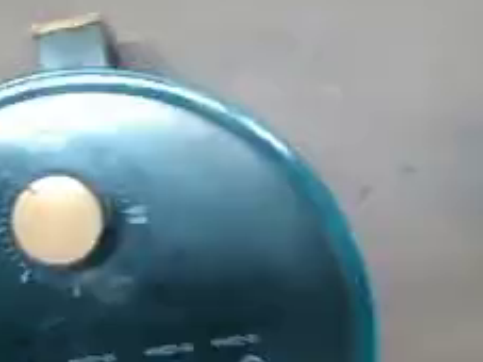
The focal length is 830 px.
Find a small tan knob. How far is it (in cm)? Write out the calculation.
Pixel: (60, 214)
Edges: (27, 191), (90, 254)
Size in pixels = sqrt((90 - 27)**2 + (254 - 191)**2) = 89 px
Physical size ~ 3.0 cm
Distance = focal length * physical size / size in pixels = 830 * 3.0 / 89 = 28.0 cm
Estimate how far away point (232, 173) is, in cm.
29.6
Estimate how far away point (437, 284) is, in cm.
55.8
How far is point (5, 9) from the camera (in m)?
0.544
